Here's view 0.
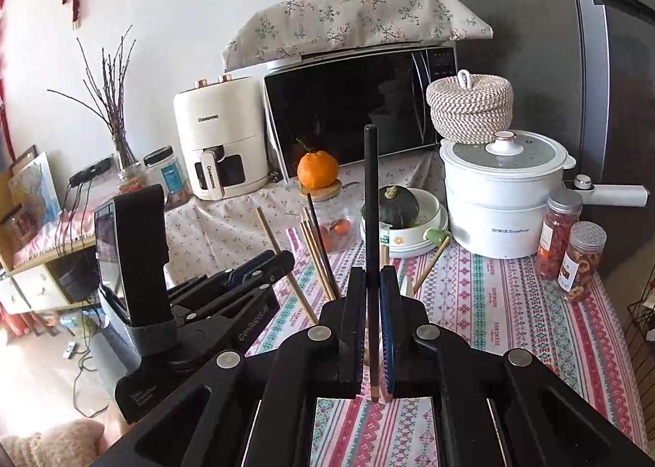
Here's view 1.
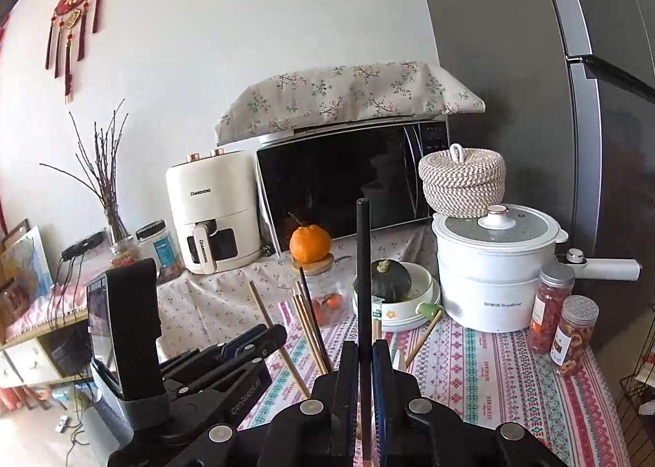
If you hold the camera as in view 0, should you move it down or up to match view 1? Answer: Up.
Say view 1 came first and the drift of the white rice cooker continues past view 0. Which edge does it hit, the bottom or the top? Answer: The top.
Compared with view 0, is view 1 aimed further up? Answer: Yes.
